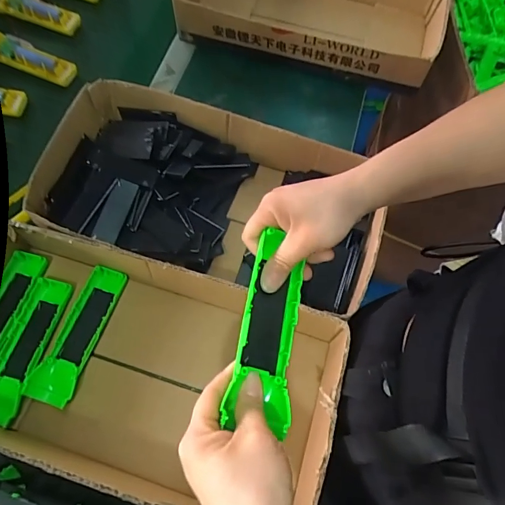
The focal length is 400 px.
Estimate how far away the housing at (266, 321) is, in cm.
31.8
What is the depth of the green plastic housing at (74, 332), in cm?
46.4
